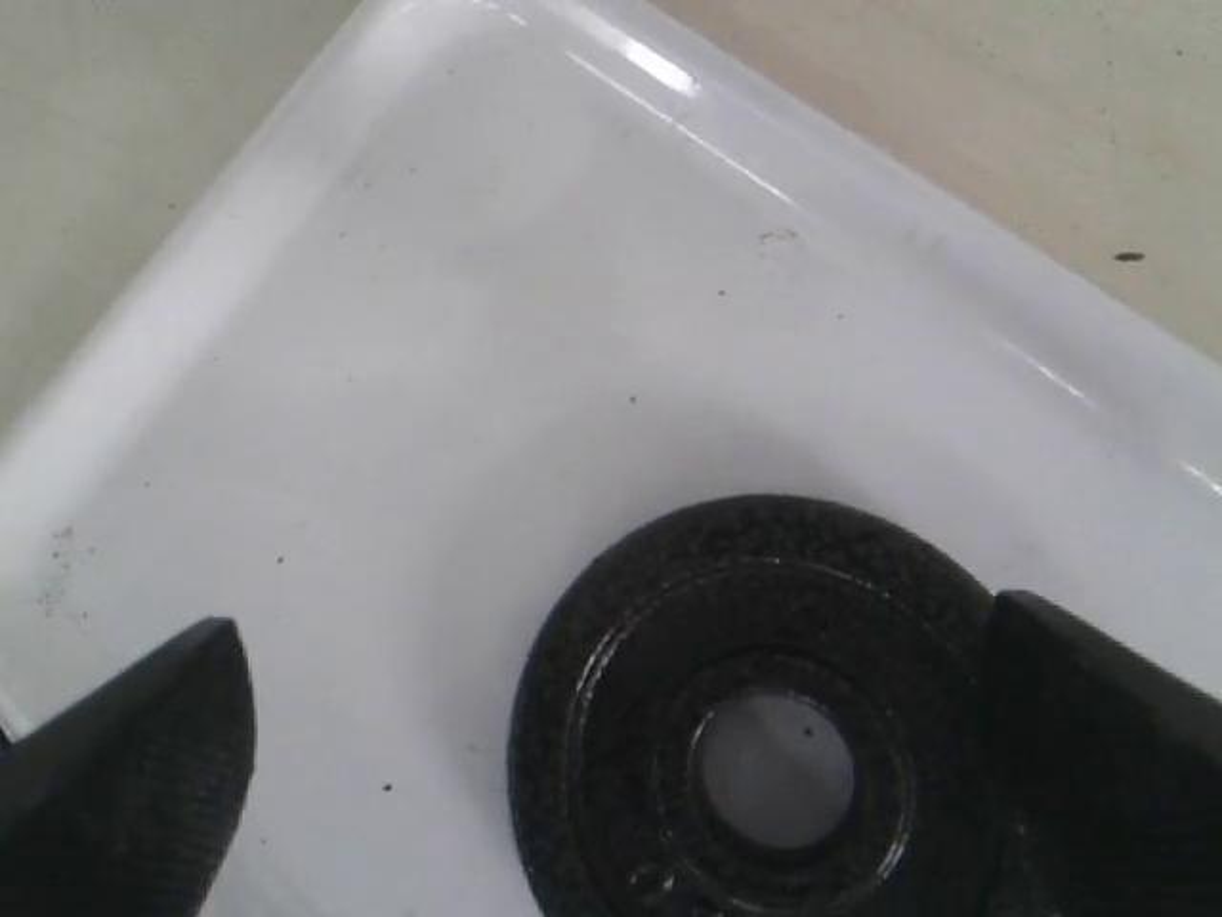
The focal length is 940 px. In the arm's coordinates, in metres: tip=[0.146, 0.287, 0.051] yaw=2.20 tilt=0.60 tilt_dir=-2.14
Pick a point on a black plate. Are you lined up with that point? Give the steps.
Black plate: at (631, 690)
Where the gripper would land if it went straight down: (670, 663)
Gap right in the image: about -0.007 m
Gap up in the image: about -0.005 m
Image right, in the arm's axes = (cos(yaw), sin(yaw)) = (cos(2.20), sin(2.20)) = (-0.589, 0.808)
Image up, in the arm's axes = (-sin(yaw), cos(yaw)) = (-0.808, -0.589)
Move = gap right * image right + gap up * image up = -0.007 * (-0.589, 0.808) + (-0.005) * (-0.808, -0.589) = (0.008, -0.003) m
Goal = tip + move = (0.146, 0.287) + (0.008, -0.003) = (0.154, 0.284) m
Length of the move = sqrt(0.008^2 + (-0.003)^2) = 0.009 m
Lined up (within 0.02 m)? 0.009 < 0.02, so yes
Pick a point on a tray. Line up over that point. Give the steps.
Tray: at (382, 289)
Where the gripper would land if it went straight down: (670, 663)
Gap right in the image: about -0.065 m
Gap up in the image: about 0.074 m
Image right, in the arm's axes = (cos(yaw), sin(yaw)) = (cos(2.20), sin(2.20)) = (-0.589, 0.808)
Image up, in the arm's axes = (-sin(yaw), cos(yaw)) = (-0.808, -0.589)
Move = gap right * image right + gap up * image up = -0.065 * (-0.589, 0.808) + 0.074 * (-0.808, -0.589) = (-0.022, -0.096) m
Goal = tip + move = (0.146, 0.287) + (-0.022, -0.096) = (0.124, 0.191) m
Length of the move = sqrt((-0.022)^2 + (-0.096)^2) = 0.098 m
Lined up before the move (within 0.02 m)? 0.098 >= 0.02, so no
